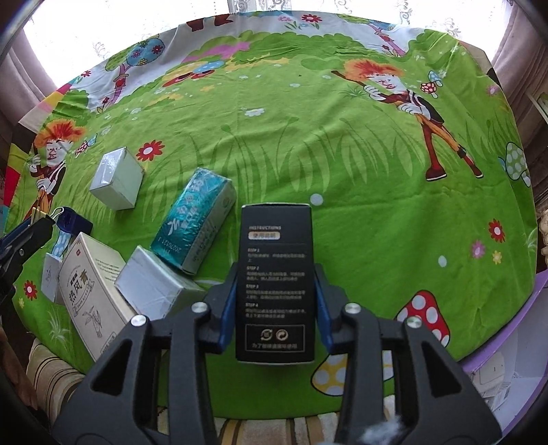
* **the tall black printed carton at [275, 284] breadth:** 37 millimetres
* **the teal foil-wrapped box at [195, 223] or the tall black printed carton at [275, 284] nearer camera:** The tall black printed carton
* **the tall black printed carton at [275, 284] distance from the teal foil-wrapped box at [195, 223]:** 66 millimetres
